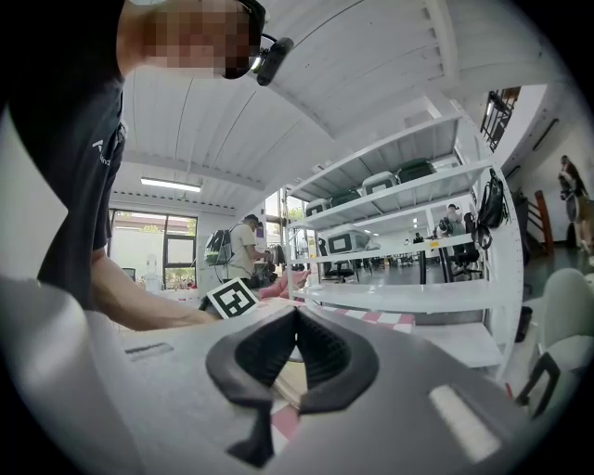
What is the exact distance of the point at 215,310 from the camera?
0.599ft

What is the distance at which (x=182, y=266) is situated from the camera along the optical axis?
3618 millimetres

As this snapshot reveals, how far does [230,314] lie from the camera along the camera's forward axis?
0.598 feet

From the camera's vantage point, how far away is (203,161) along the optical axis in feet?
7.45

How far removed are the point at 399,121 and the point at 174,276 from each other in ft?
20.80

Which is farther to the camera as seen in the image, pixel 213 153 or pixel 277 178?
pixel 277 178

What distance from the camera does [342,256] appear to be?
1.16 metres

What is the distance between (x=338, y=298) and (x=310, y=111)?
7.716 ft

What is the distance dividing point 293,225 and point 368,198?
2.928 feet

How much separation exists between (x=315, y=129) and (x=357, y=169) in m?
0.99

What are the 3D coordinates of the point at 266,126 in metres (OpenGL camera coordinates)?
(-0.477, 1.663, -1.782)

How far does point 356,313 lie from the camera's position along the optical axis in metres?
0.54

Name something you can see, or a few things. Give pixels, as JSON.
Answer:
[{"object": "backpack", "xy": [218, 248]}]

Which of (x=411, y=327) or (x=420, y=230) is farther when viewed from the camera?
(x=420, y=230)

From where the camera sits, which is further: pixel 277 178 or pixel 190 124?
pixel 277 178

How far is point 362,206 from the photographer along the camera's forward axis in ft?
4.07

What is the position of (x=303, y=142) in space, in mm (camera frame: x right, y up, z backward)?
(98, 1629, -2167)

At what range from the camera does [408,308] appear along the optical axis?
0.73 m
